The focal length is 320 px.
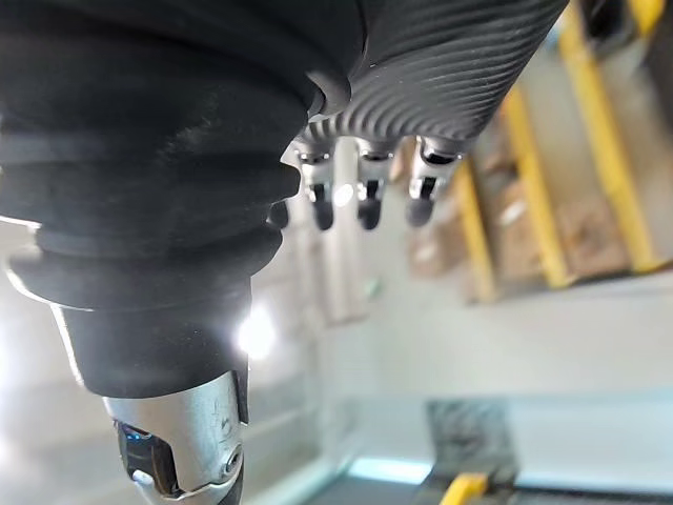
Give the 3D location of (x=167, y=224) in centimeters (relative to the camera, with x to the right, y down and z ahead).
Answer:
(-3.3, -0.8, 6.4)

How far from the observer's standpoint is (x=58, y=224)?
0.204ft

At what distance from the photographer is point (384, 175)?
18.0 cm

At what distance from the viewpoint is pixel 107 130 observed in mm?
47

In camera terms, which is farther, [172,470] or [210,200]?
[172,470]

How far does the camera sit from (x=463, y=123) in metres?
0.116

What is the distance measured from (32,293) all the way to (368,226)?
0.181 meters

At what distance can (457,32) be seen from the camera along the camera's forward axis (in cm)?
7.4

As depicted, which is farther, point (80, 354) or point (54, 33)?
point (80, 354)

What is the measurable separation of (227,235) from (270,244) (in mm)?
15

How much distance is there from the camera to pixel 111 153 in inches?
1.96

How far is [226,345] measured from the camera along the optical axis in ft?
0.321

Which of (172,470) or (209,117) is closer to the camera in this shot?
(209,117)

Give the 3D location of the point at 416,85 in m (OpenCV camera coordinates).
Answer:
(0.026, -0.053, 0.094)

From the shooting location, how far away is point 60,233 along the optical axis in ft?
0.209

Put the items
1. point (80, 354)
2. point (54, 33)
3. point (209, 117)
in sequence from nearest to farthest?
point (54, 33) → point (209, 117) → point (80, 354)

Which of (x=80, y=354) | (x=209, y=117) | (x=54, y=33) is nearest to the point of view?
(x=54, y=33)

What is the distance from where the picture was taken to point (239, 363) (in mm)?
106

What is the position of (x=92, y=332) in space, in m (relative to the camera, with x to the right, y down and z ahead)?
(-0.058, 0.017, 0.079)

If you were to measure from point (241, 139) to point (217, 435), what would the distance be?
96 mm

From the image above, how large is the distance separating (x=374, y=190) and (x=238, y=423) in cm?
13.7

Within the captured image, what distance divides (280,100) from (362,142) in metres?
0.084

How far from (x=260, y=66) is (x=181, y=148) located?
0.022 meters
